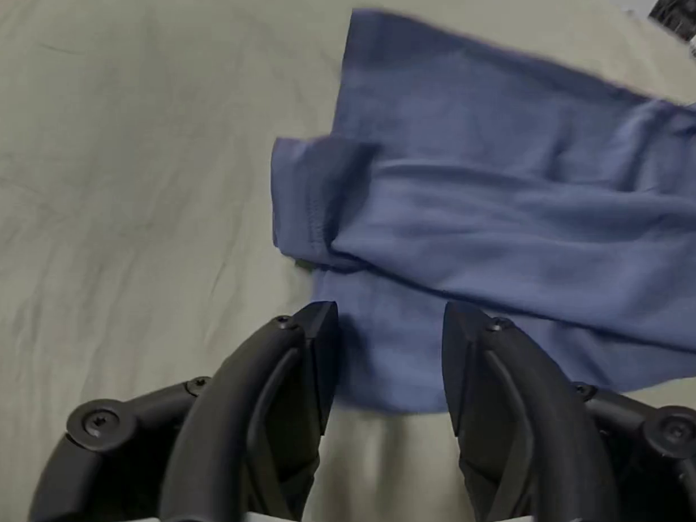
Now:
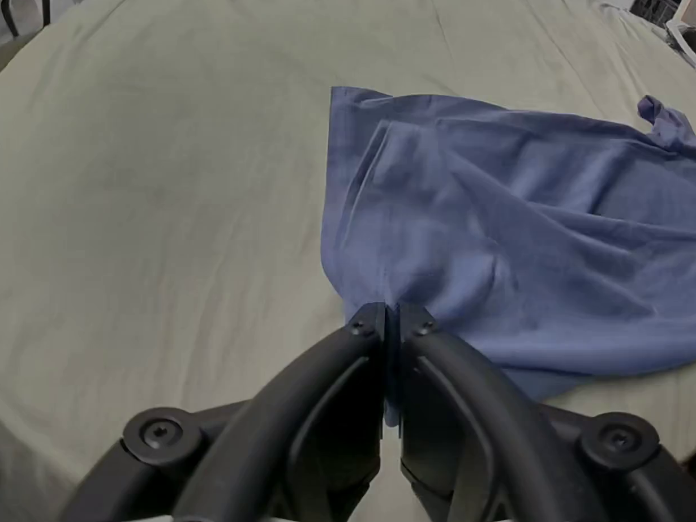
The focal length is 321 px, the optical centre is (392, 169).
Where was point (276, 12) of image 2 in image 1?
out of view
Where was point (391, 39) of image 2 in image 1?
[396, 6]
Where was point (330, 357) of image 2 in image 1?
on the gripper
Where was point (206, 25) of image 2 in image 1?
out of view
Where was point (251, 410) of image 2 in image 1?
on the gripper
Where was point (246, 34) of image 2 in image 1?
out of view
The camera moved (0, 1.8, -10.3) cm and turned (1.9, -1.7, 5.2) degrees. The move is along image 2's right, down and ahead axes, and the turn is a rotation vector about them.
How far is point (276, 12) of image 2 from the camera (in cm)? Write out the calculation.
Same point in image 1: out of view, so can't triangulate
Estimated depth ≈ 42.5 cm
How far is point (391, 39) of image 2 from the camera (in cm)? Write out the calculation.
Same point in image 1: (396, 6)
Lens distortion: too large to triangulate
Estimated depth ≈ 40.5 cm
